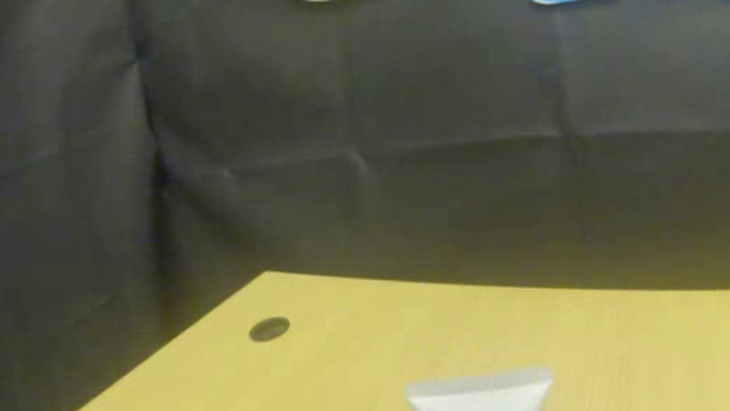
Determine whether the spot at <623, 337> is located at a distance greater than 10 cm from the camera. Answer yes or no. Yes.
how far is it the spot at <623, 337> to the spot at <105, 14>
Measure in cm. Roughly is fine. 114
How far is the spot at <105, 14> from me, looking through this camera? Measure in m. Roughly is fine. 0.80
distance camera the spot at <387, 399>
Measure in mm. 333
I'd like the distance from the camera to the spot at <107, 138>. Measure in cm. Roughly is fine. 84
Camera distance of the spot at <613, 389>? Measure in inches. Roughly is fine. 11
